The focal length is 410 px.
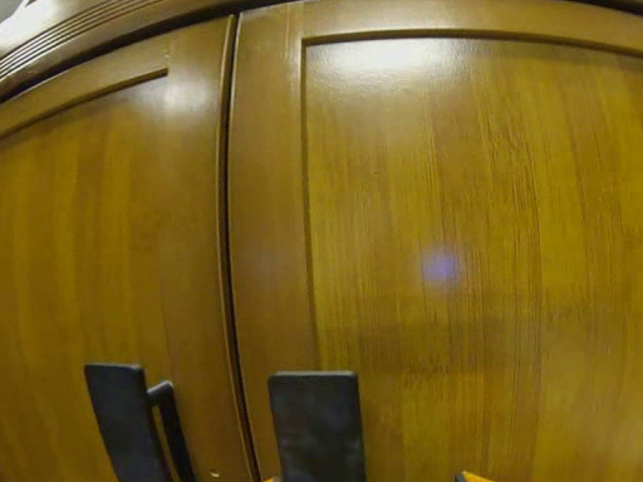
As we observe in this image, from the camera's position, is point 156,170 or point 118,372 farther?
point 156,170

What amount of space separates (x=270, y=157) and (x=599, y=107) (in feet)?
0.519

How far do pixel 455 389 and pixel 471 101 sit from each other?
146mm

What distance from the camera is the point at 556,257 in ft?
0.493

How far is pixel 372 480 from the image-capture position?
158 mm

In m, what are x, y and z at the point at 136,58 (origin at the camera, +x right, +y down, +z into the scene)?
(-0.112, -0.127, 0.199)

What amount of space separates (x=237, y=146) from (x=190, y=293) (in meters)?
0.080

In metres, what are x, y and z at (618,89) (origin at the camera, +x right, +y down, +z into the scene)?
(0.142, -0.094, 0.147)

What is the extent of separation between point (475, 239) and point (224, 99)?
13.9 cm

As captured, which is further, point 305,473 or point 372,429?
point 372,429

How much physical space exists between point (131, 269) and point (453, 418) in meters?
0.174

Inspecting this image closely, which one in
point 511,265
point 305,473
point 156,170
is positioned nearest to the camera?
point 305,473

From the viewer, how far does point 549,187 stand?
0.501ft

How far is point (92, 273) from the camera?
191 mm

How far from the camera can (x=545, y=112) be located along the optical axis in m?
0.155

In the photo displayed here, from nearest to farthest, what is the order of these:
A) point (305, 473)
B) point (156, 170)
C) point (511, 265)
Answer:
point (305, 473)
point (511, 265)
point (156, 170)

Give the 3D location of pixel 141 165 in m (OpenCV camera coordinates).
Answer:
(-0.093, -0.047, 0.191)

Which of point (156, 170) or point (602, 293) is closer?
point (602, 293)

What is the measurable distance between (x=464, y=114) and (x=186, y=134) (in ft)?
0.428

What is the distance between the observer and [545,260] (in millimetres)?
151

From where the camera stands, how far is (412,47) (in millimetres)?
168

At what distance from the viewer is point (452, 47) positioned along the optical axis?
0.165 m

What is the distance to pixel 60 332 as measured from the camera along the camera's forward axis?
0.634 feet
